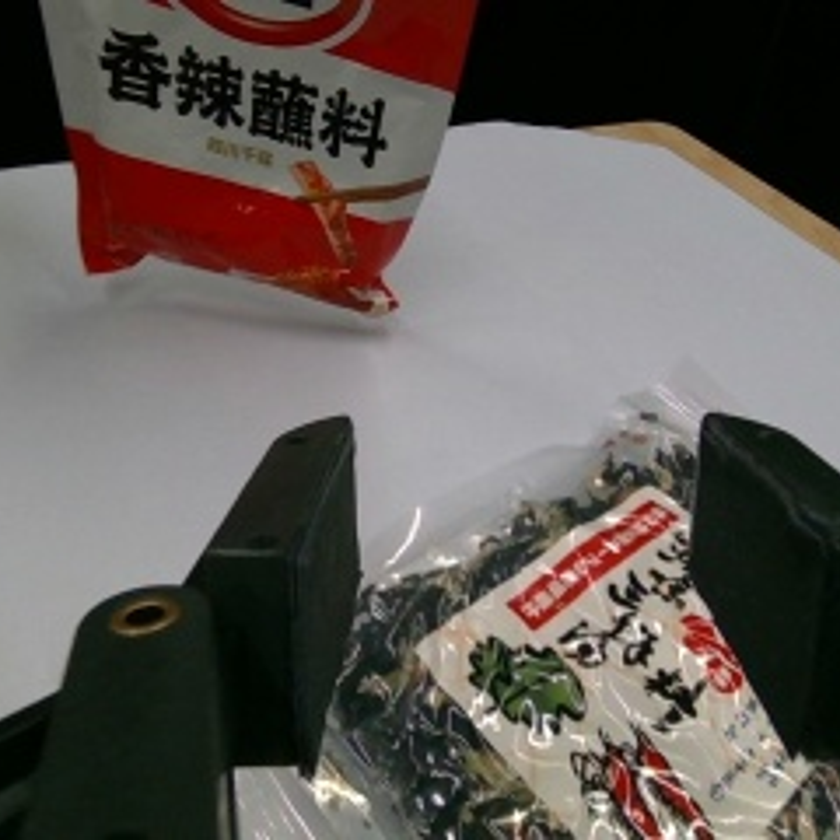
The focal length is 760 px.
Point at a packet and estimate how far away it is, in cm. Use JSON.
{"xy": [257, 110], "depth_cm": 28.1}
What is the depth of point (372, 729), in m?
0.21
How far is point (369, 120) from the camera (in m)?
0.28
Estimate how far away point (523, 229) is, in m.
0.46
